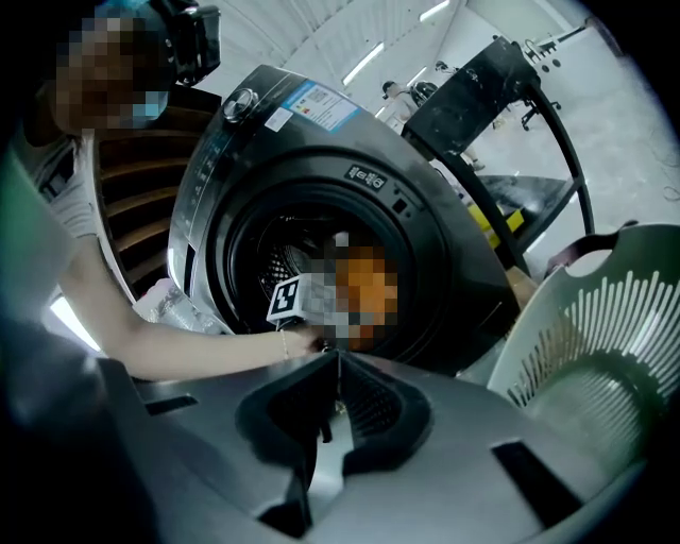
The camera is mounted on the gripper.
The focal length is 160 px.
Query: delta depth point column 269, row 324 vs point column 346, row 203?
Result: approx. 12.3 centimeters
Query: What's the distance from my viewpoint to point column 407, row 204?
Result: approx. 22.2 centimeters
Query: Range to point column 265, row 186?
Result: approx. 22.6 centimeters
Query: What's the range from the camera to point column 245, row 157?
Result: approx. 20.0 centimeters
